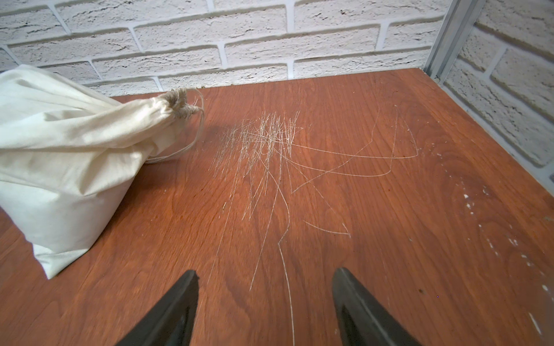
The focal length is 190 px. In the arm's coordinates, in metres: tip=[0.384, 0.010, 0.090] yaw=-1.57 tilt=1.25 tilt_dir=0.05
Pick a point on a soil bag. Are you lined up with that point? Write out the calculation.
Soil bag: pixel (68, 156)
Going straight down, the gripper lands at: (281, 316)
Error right in the image: about -0.152 m
Error up in the image: about 0.079 m
Image right, in the arm's axes = (cos(yaw), sin(yaw)) = (cos(-1.57), sin(-1.57)) = (0.001, -1.000)
Image up, in the arm's axes = (-sin(yaw), cos(yaw)) = (1.000, 0.001)
Move = error right * image right + error up * image up = -0.152 * (0.001, -1.000) + 0.079 * (1.000, 0.001) = (0.079, 0.152) m
New position = tip + move = (0.384, 0.010) + (0.079, 0.152) = (0.463, 0.162) m
Length of the move = sqrt(0.079^2 + 0.152^2) = 0.171 m
Lined up (within 0.02 m)? 0.171 >= 0.02, so no
